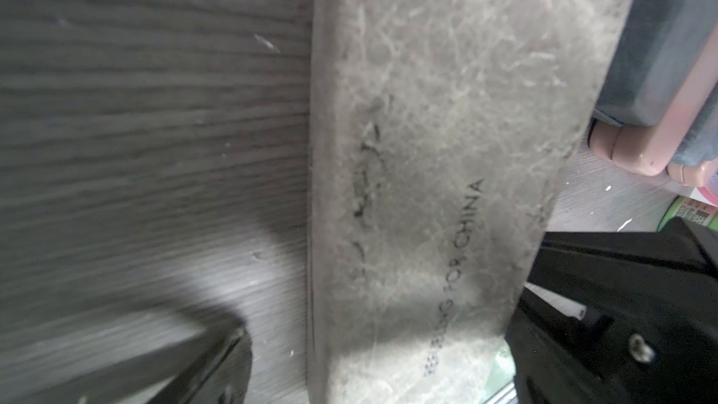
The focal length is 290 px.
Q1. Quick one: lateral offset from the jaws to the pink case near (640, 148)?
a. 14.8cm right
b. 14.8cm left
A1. a

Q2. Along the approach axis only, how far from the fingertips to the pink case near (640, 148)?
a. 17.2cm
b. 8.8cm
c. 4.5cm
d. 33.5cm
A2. b

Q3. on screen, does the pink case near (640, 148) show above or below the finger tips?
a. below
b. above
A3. b

